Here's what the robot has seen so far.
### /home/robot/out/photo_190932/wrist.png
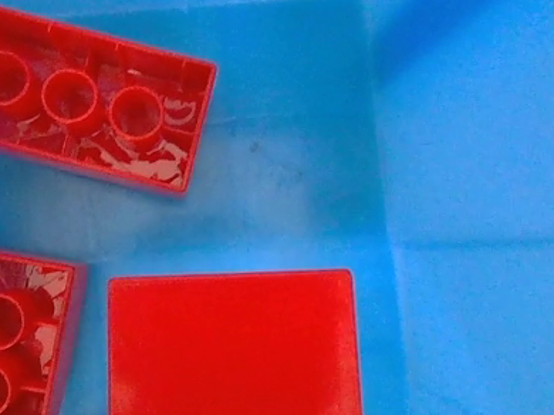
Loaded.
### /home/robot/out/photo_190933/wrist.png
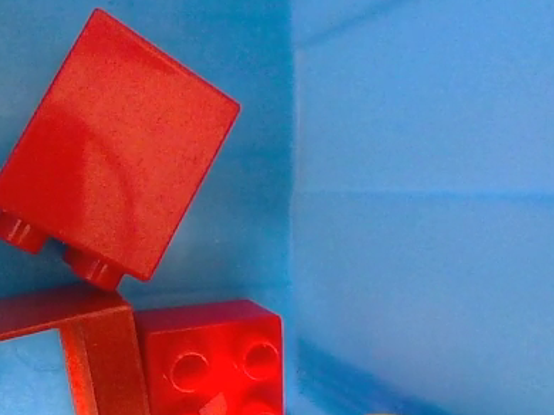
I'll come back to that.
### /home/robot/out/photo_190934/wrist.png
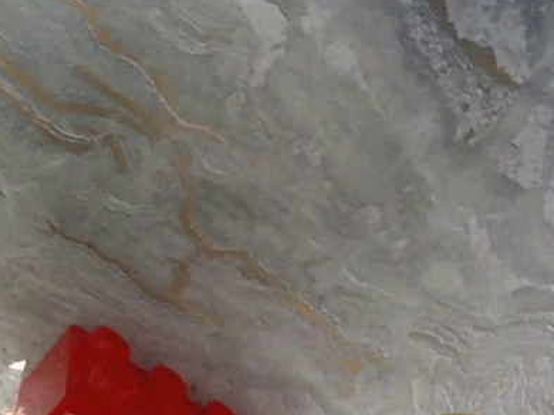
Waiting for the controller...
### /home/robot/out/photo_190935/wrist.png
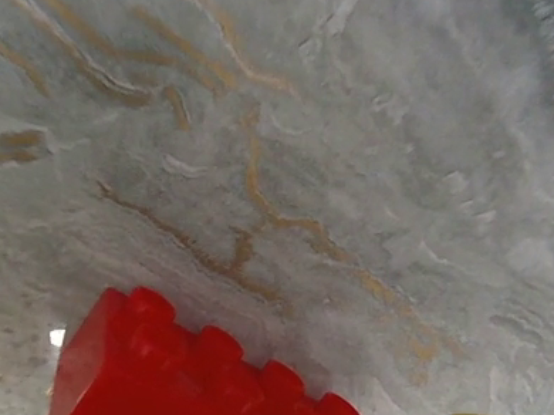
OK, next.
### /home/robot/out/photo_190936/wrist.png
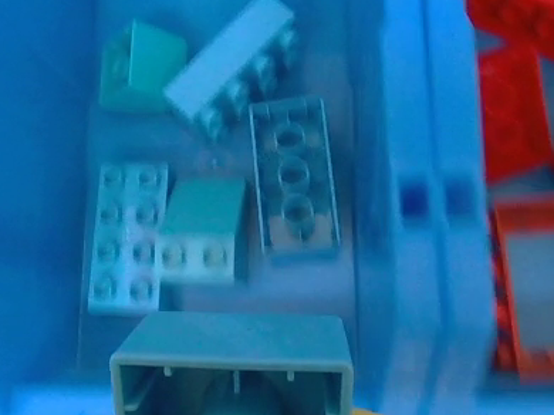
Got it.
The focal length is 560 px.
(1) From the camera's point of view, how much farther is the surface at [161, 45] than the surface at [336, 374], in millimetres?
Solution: 178 mm
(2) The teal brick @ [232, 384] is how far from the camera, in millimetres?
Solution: 73 mm
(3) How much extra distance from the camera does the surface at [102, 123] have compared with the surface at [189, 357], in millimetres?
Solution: 198 mm
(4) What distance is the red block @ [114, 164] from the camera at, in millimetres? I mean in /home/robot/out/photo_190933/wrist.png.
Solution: 96 mm
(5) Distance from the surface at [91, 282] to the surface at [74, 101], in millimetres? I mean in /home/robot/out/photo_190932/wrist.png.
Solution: 48 mm
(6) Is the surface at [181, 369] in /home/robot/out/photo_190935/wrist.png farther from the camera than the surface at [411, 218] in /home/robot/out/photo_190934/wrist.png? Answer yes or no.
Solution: no
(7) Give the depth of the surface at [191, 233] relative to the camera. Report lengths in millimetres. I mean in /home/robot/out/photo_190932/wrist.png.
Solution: 151 mm
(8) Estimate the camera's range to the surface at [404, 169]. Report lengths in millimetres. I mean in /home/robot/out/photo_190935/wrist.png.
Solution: 117 mm
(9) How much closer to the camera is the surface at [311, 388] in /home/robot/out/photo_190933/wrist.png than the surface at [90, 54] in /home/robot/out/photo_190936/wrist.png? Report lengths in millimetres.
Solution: 134 mm
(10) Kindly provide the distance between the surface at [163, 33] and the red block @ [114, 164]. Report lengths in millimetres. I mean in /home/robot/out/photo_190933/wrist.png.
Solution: 48 mm
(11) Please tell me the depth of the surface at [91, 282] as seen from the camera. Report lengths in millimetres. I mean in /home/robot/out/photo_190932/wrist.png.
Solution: 146 mm
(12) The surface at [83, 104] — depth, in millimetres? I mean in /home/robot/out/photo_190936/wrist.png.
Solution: 262 mm
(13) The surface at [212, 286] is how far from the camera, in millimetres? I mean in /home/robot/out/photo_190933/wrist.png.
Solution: 138 mm
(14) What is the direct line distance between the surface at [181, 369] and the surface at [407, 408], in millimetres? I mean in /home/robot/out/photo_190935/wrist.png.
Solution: 66 mm
